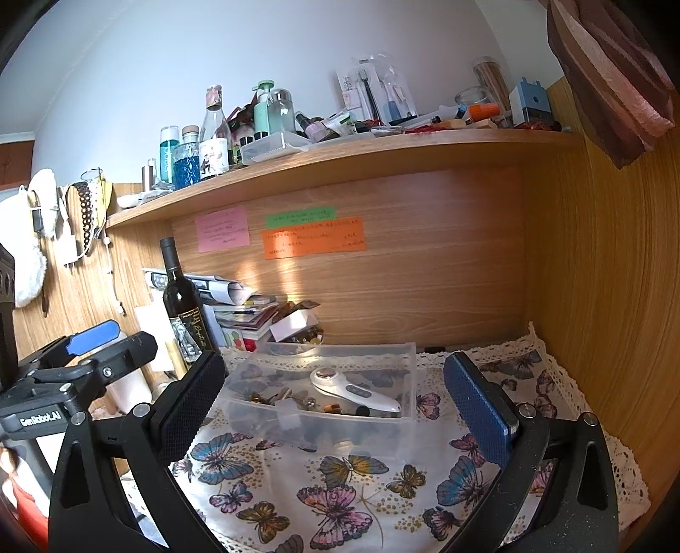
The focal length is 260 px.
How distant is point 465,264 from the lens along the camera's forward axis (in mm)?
441

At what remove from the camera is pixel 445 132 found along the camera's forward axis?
0.689 ft

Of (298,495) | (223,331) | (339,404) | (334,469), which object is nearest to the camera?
(298,495)

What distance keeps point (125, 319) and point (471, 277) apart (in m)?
0.692

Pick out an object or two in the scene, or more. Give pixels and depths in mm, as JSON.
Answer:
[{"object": "box", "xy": [400, 374], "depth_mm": 410}]

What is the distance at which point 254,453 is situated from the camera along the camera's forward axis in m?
0.274

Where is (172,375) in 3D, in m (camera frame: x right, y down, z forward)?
(-0.358, 0.207, 0.476)

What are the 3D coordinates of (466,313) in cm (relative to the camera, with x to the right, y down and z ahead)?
(25.9, 6.1, 46.3)

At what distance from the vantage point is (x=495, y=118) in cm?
21.4

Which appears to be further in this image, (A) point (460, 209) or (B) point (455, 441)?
(A) point (460, 209)

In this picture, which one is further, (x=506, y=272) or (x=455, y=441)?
(x=506, y=272)

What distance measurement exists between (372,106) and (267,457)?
0.544 metres

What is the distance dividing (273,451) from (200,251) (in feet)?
1.543

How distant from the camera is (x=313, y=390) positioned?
40.4cm

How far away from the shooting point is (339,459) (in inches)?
10.20

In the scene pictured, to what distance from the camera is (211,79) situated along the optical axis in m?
0.457

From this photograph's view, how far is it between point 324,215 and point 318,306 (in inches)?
7.16

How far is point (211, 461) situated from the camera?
0.838 feet
